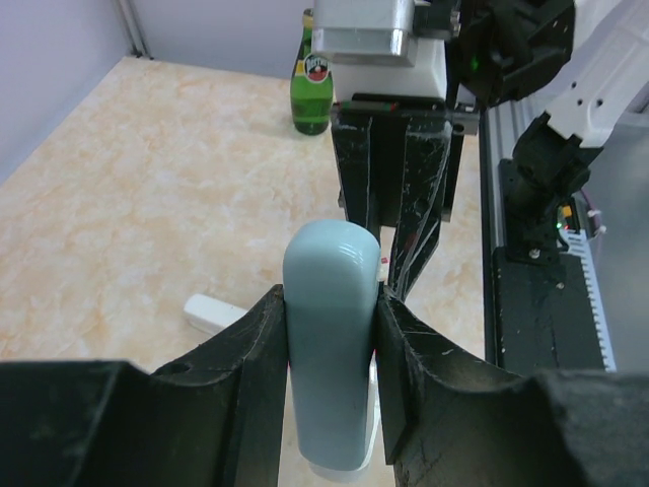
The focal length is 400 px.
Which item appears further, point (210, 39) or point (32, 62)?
point (210, 39)

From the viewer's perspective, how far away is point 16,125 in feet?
1.998

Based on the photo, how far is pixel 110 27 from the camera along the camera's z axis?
0.762m

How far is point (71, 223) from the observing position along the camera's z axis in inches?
21.37

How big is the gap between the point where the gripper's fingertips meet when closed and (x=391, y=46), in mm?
101

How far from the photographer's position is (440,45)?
0.594 feet

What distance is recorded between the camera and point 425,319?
18.90 inches

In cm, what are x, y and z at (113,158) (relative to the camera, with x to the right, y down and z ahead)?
(-34.2, -13.4, 62.0)

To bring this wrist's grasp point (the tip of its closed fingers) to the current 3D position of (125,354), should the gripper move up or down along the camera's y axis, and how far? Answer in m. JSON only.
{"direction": "down", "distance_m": 0.104}

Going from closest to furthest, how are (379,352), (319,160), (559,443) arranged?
1. (559,443)
2. (379,352)
3. (319,160)

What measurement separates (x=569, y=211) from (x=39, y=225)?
75.9 centimetres

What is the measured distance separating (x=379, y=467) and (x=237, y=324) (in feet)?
1.157

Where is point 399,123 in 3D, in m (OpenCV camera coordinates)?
(0.036, -0.062, 0.204)

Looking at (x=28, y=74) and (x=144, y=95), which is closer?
(x=28, y=74)

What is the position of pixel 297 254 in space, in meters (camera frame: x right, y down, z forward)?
(-0.009, 0.003, 0.115)

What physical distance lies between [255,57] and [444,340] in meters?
0.845

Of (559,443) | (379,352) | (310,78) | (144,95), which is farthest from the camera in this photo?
(144,95)

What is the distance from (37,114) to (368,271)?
0.753 m

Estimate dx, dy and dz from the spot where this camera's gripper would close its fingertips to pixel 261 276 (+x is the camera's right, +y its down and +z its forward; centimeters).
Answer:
(-8.8, 2.2, 35.6)

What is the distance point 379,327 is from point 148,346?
0.406m

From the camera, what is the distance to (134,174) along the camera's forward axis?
0.602 meters

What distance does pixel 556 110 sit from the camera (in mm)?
455

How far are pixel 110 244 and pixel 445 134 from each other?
487 mm

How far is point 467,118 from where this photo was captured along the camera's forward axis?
0.669 feet

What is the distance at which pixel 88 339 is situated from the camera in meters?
0.449

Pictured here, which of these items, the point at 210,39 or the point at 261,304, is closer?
the point at 261,304

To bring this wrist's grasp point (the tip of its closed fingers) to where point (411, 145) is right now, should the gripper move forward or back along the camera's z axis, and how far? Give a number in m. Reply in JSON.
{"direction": "forward", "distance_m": 0.049}
